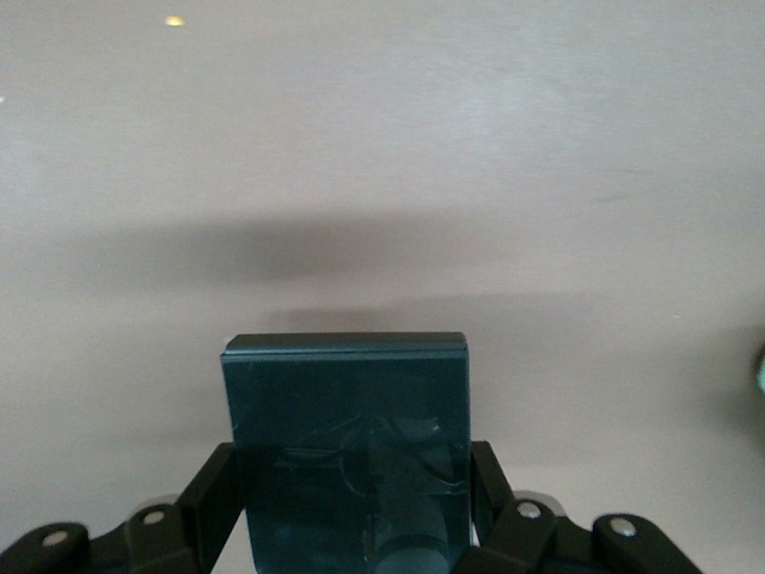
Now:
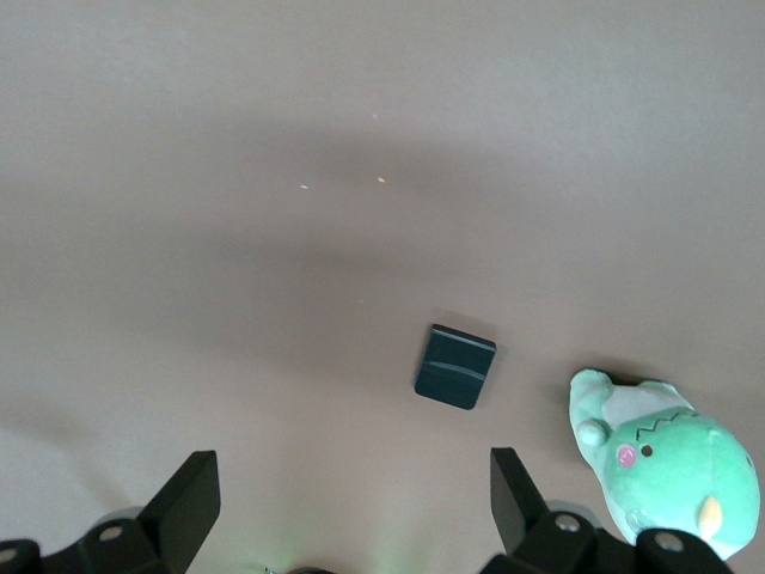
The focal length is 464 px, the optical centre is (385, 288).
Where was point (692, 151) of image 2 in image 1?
out of view
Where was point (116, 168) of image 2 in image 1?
out of view
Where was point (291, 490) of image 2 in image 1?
out of view
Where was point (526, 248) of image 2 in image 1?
[562, 82]
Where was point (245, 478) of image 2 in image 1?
out of view
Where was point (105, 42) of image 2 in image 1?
out of view
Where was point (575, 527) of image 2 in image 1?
on the gripper
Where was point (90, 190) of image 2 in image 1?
out of view
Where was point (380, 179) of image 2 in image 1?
[159, 19]
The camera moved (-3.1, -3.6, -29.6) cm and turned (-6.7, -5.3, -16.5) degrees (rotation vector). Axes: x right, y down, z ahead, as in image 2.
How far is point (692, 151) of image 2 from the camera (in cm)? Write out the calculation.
Same point in image 1: out of view, so can't triangulate
Depth by eye: about 40.2 cm
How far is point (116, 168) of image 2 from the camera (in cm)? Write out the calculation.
Same point in image 1: out of view, so can't triangulate
Depth by eye: about 52.3 cm
